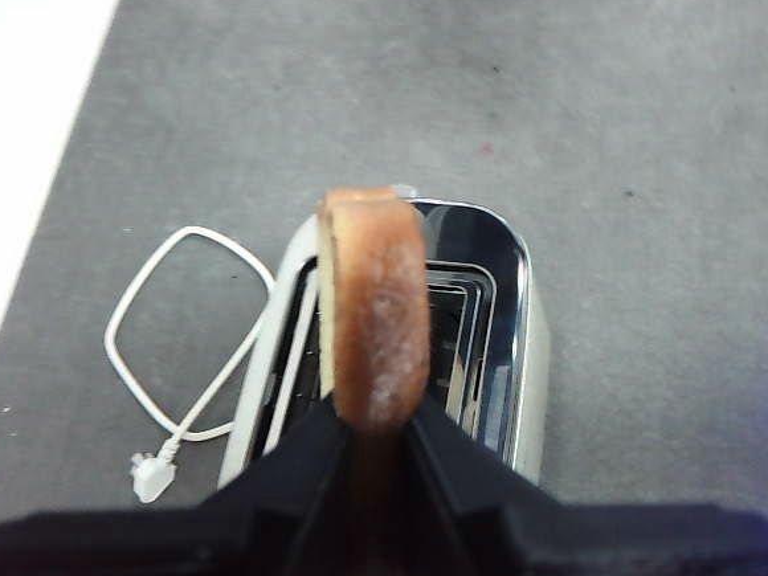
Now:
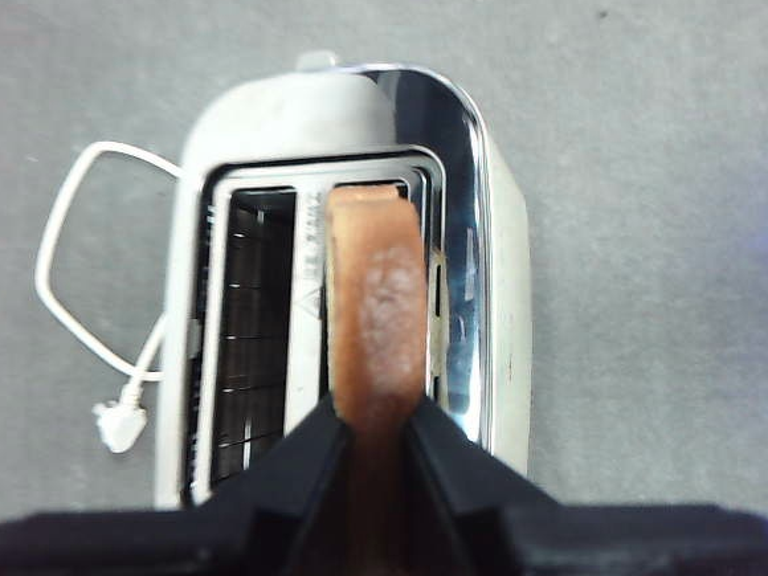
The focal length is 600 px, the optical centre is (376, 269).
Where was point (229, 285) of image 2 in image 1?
[306, 352]
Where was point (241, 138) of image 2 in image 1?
hidden
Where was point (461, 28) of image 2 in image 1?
[511, 185]
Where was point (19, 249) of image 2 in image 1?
[95, 304]
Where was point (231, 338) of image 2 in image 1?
[300, 395]
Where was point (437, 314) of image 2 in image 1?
[474, 399]
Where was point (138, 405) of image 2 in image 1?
[172, 461]
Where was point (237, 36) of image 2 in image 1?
[325, 161]
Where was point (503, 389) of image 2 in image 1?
hidden
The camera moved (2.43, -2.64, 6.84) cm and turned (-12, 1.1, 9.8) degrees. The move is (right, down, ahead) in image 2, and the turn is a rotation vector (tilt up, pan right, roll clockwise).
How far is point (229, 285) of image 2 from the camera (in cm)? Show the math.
Same point in image 1: (306, 352)
Lens distortion: small
Corrected for the turn = (306, 352) rotated by (12, -1.1, -9.8) degrees = (299, 238)
Parallax in x = 299 - 229 = 70 px
Pixels from centre = 299 - 376 = -77 px
Depth = (focal length * move right - pixels from centre * move ahead) / parallax = (600 * 2.43 - (-77) * 6.84) / 70 = (1458 - (-526.68)) / 70 = 1984.68 / 70 = 28.4 cm
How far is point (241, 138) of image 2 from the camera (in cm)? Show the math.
Same point in image 1: hidden, so can't triangulate
Depth by eye: about 28.4 cm
